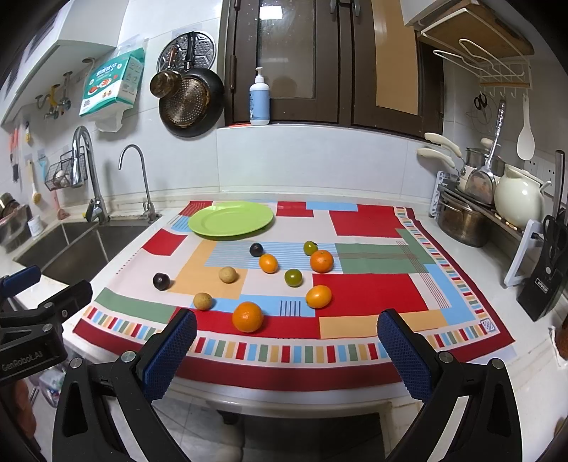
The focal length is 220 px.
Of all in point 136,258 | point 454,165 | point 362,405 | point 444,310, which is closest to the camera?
point 362,405

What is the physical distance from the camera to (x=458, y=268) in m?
0.376

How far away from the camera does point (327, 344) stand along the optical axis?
9.66 inches

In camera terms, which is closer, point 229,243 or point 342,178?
point 229,243

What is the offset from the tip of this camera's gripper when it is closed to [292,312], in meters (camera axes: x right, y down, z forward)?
(0.006, 0.057, 0.164)

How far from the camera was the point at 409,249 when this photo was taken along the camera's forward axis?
0.448 m

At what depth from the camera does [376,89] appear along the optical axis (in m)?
0.527

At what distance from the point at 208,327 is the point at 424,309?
0.321 m

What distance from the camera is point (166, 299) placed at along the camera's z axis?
0.300 metres

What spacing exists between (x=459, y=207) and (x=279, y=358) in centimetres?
58.3

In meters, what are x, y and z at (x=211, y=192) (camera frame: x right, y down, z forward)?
(-0.244, -0.166, 0.654)

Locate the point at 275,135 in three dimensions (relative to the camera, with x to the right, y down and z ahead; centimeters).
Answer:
(-3.4, -30.9, 56.8)

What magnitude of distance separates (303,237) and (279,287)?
0.176 metres

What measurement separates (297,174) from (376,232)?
0.283 metres

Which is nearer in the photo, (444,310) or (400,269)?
(444,310)

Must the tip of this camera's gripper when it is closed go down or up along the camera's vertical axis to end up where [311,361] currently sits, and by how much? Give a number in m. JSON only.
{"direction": "down", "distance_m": 0.097}

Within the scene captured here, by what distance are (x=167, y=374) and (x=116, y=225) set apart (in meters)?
0.771

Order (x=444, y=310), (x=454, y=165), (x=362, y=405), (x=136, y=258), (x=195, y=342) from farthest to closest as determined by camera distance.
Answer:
(x=454, y=165), (x=136, y=258), (x=444, y=310), (x=195, y=342), (x=362, y=405)

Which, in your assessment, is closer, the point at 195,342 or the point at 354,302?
the point at 195,342

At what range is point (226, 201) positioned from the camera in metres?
0.653

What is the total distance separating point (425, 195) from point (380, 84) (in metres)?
0.406

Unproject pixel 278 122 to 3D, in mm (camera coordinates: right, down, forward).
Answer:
(-28, -378, 605)

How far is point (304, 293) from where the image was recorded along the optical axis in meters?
0.328

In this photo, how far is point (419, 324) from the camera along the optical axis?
260 millimetres

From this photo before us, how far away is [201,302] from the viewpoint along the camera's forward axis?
0.280 meters

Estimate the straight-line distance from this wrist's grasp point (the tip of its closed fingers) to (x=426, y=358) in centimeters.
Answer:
8.5

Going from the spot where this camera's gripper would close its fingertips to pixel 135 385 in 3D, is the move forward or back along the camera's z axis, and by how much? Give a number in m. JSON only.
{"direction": "back", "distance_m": 0.082}
